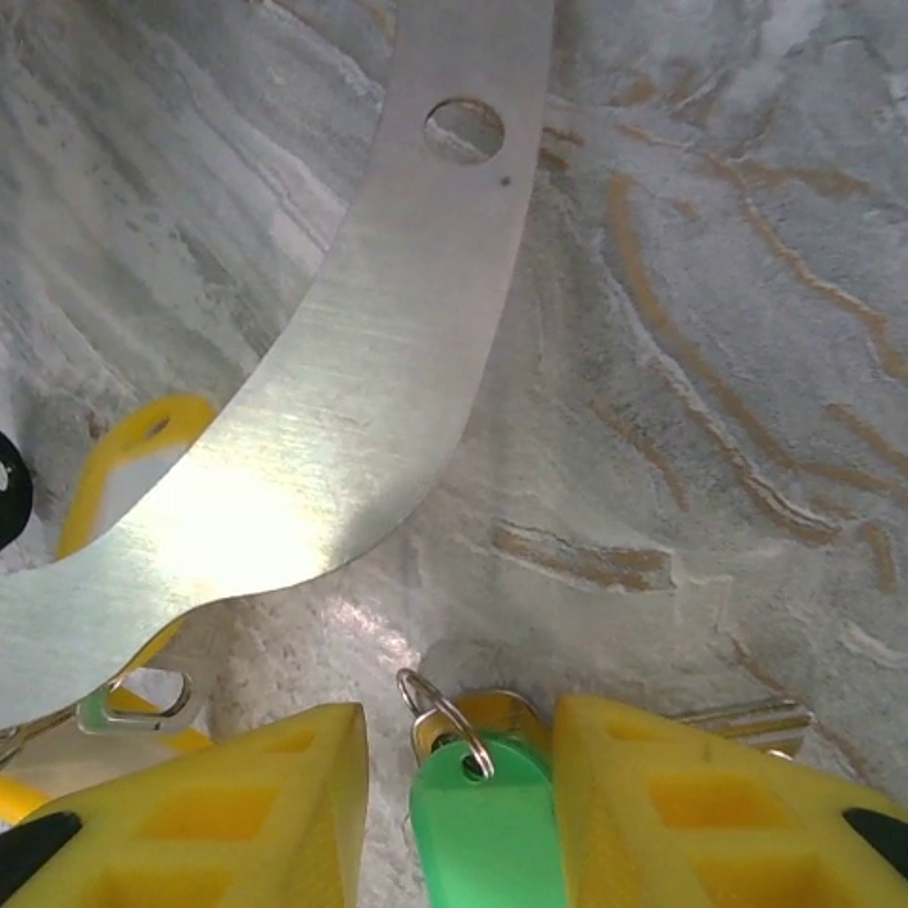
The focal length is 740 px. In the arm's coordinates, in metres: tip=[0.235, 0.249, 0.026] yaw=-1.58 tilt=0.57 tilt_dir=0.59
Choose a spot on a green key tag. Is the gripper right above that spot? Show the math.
Green key tag: at (485, 831)
Where the gripper would land: (470, 725)
Offset right in the image ≈ 0.002 m
Offset up in the image ≈ -0.013 m
Image right, in the arm's axes = (cos(yaw), sin(yaw)) = (cos(-1.58), sin(-1.58)) = (-0.009, -1.000)
Image up, in the arm's axes = (-sin(yaw), cos(yaw)) = (1.000, -0.009)
Move = offset right × image right + offset up × image up = 0.002 × (-0.009, -1.000) + (-0.013) × (1.000, -0.009) = (-0.013, -0.002) m
New position = tip + move = (0.235, 0.249) + (-0.013, -0.002) = (0.222, 0.247) m
Length of the move = √((-0.013)² + (-0.002)²) = 0.013 m
Lined up (within 0.02 m)? 0.013 < 0.02, so yes
